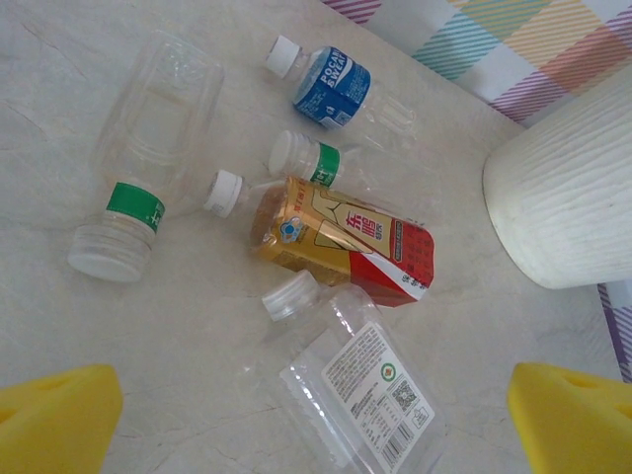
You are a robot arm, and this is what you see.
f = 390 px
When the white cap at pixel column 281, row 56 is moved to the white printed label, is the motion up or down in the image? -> down
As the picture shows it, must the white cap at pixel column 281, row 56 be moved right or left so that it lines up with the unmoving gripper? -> right
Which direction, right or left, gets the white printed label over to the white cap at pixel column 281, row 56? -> left
